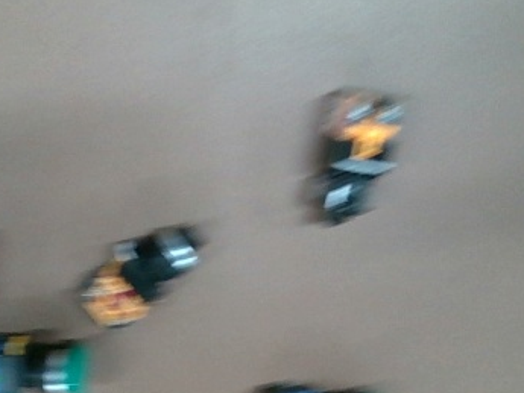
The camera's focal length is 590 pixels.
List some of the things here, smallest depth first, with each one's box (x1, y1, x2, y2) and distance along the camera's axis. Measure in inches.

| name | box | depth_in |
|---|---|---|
| small toy figure | [317, 90, 404, 225] | 12.6 |
| small toy figure | [80, 226, 200, 328] | 13.8 |

